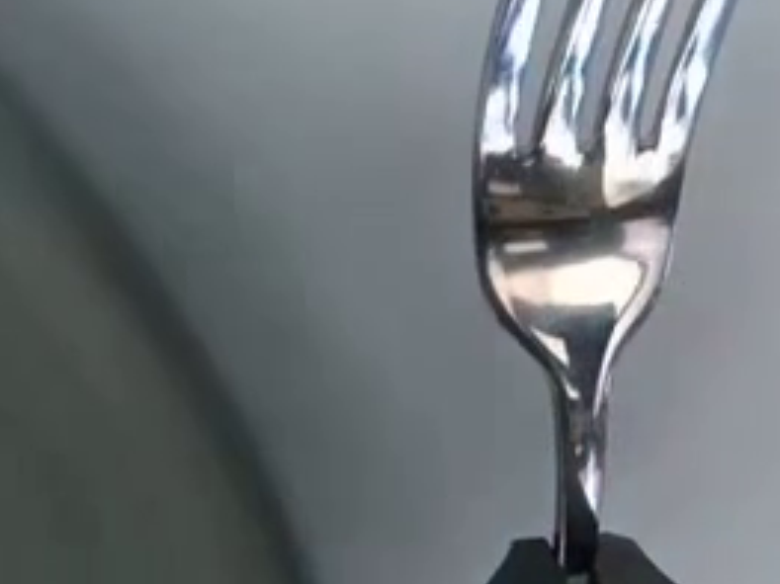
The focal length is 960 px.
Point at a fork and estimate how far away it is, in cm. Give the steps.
Pixel: (576, 182)
Endpoints: (476, 172), (670, 226)
Span in pixels = √((670 − 476)² + (226 − 172)²) = 201 px
Physical span ≈ 2.1 cm
Distance from the camera = focal length × physical span / span in pixels = 960 × 2.1 / 201 = 10.0 cm
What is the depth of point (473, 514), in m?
0.125
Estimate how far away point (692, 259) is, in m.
0.112
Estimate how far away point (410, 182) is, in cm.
11.0
